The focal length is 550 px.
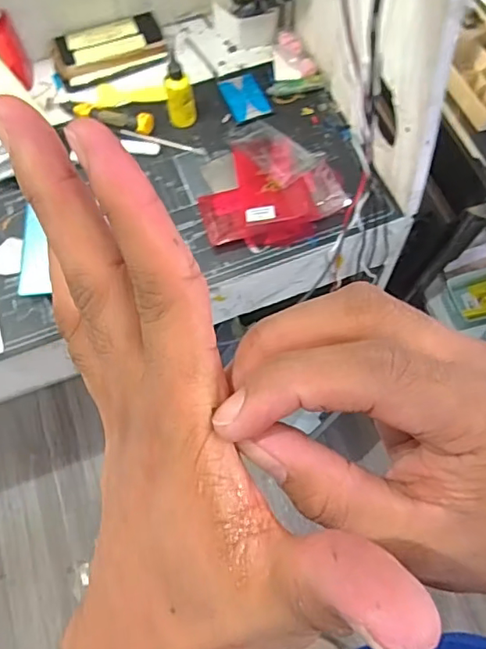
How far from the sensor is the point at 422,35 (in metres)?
0.54

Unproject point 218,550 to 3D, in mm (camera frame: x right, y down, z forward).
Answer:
(-7, 63, 155)

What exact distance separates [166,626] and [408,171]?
61.4cm

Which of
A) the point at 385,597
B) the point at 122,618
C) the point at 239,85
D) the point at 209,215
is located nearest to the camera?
the point at 385,597

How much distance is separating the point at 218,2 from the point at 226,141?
0.21 meters

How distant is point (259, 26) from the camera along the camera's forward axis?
0.81 m

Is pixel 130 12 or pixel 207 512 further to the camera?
pixel 130 12

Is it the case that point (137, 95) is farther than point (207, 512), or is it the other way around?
point (137, 95)

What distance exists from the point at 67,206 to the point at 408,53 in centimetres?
54.7

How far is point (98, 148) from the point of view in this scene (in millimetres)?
144

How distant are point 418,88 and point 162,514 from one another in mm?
567

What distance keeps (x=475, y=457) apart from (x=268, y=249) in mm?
566

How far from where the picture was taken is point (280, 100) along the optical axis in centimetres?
79.1

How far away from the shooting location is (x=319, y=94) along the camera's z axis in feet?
2.60

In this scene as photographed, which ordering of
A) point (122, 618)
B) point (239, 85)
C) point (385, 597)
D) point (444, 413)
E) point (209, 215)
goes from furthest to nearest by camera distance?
point (239, 85) > point (209, 215) > point (122, 618) > point (444, 413) > point (385, 597)

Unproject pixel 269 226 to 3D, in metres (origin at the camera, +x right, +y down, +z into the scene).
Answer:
(0.034, -0.126, 0.700)

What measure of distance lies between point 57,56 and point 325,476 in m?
0.83

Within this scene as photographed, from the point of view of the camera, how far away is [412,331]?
0.17m

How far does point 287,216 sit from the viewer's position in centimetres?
69.9

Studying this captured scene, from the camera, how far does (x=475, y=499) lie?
0.16 meters

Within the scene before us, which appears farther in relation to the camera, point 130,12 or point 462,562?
point 130,12

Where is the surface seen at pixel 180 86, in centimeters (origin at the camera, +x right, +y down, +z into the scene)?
(-8.3, -31.9, 73.0)

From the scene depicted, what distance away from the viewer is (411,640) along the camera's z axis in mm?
96
